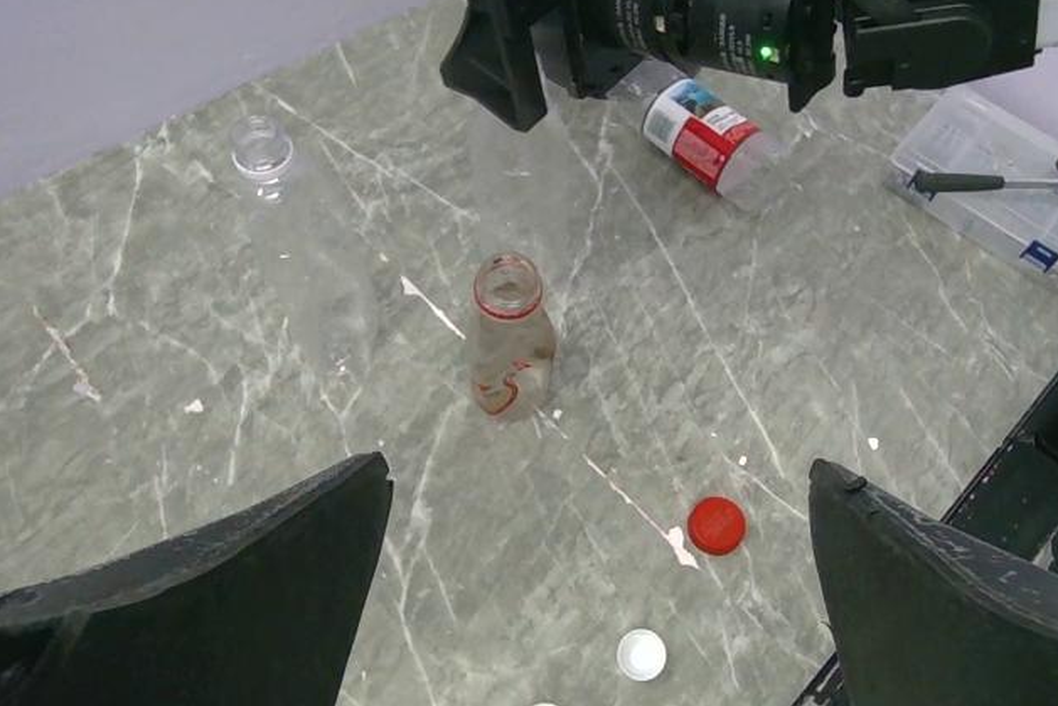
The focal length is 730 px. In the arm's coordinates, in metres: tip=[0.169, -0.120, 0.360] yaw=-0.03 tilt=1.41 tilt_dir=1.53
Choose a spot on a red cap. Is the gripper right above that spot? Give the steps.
Red cap: pixel (715, 519)
Where the gripper would land: (560, 697)
Gap right in the image: about 0.102 m
Gap up in the image: about 0.117 m
Image right, in the arm's axes = (cos(yaw), sin(yaw)) = (cos(-0.03), sin(-0.03)) = (1.000, -0.030)
Image up, in the arm's axes = (-sin(yaw), cos(yaw)) = (0.030, 1.000)
Move = gap right * image right + gap up * image up = 0.102 * (1.000, -0.030) + 0.117 * (0.030, 1.000) = (0.106, 0.114) m
Goal = tip + move = (0.169, -0.120) + (0.106, 0.114) = (0.275, -0.006) m
Length of the move = sqrt(0.106^2 + 0.114^2) = 0.156 m
Lined up (within 0.02 m)? 0.156 >= 0.02, so no
